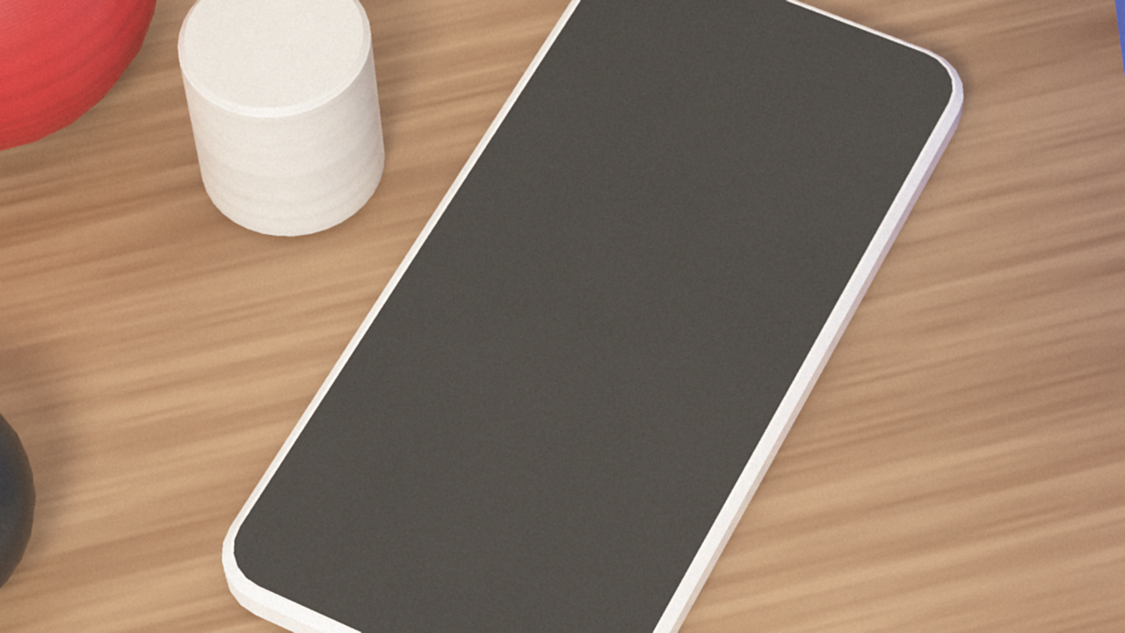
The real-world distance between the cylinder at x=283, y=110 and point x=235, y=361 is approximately 47 millimeters.
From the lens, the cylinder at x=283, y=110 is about 567 millimeters away.
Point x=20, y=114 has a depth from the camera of 578 millimeters.
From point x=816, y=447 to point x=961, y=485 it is 26 millimeters.
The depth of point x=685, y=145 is 597 millimeters.
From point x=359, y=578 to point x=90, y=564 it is 48 millimeters.
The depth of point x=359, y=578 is 549 millimeters.
